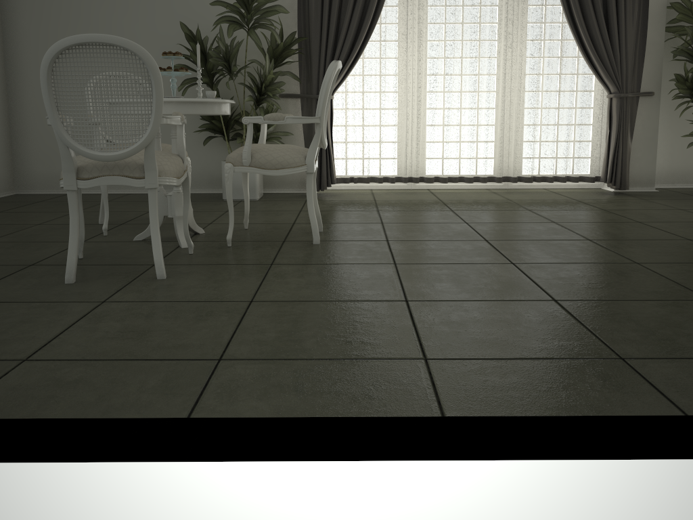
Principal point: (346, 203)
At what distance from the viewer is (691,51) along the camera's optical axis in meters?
5.34

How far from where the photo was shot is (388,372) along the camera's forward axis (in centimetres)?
169

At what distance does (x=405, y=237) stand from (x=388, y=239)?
4.9 inches

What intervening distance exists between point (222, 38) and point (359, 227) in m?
2.11

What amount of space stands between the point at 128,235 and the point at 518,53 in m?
3.97

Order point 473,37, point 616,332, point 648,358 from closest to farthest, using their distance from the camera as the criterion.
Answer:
point 648,358 < point 616,332 < point 473,37

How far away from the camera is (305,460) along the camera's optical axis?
1.43 meters

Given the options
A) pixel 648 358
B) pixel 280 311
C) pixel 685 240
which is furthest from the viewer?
pixel 685 240

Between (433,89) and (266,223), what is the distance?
2.45m

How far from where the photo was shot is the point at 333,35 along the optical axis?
5.51 metres

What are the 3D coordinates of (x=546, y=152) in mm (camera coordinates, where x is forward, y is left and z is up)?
(5882, -1969, 500)

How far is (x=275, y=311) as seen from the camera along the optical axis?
2.23 metres

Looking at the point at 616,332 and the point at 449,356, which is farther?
the point at 616,332

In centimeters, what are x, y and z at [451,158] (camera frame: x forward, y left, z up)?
(590, -104, 45)

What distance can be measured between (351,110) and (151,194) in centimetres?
343

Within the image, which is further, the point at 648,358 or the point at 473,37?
the point at 473,37

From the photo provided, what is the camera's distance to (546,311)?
2.22 m

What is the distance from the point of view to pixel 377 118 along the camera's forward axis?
5.85 meters

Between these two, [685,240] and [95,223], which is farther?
[95,223]

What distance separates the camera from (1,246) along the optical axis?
135 inches

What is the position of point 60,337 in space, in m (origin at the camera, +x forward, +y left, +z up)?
(1.98, 0.95, -0.44)

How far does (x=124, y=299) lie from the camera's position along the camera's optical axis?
240 cm

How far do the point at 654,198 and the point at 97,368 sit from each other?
5.14 meters
